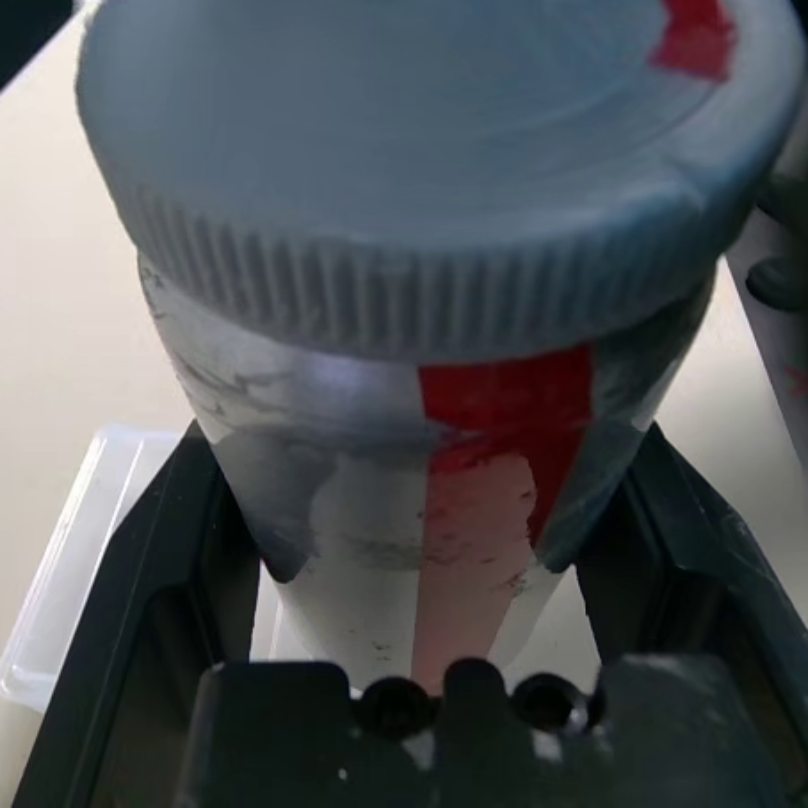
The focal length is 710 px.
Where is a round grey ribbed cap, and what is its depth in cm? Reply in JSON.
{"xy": [399, 157], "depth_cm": 4.7}
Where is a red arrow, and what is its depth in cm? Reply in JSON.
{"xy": [696, 47], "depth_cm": 5.1}
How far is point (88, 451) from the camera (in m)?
0.259
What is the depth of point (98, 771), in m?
0.063
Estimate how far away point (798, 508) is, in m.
0.243
